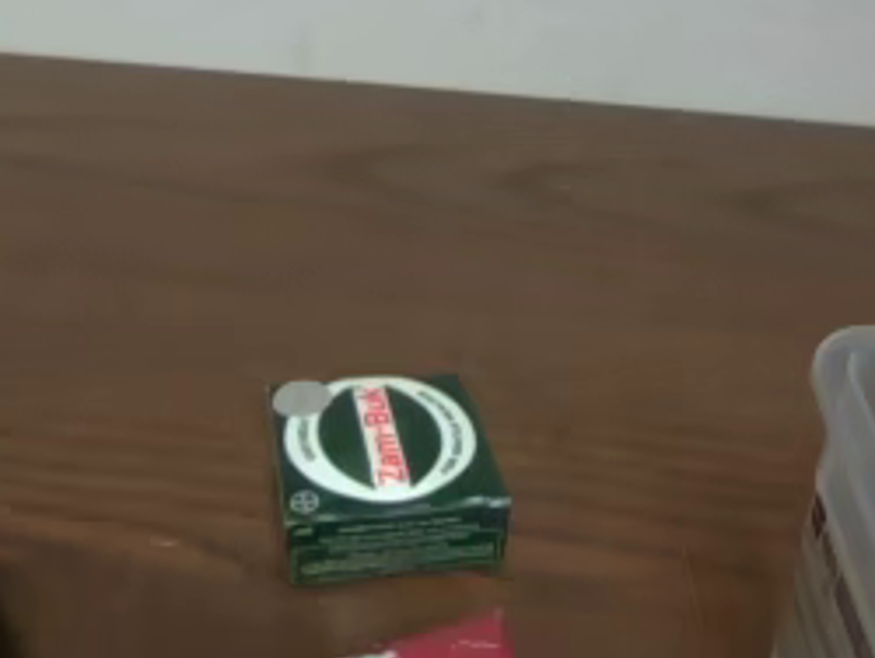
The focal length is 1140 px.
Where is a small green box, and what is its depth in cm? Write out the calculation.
Pixel: (393, 488)
Edges: (279, 485), (496, 470)
Size in pixels = sqrt((496 - 279)**2 + (485 - 470)**2) = 218 px
Actual size ~ 6.2 cm
Distance from the camera = focal length * actual size / size in pixels = 1140 * 6.2 / 218 = 32.4 cm
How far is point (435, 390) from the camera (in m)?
0.355
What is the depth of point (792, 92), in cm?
62.1
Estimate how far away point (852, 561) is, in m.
0.236
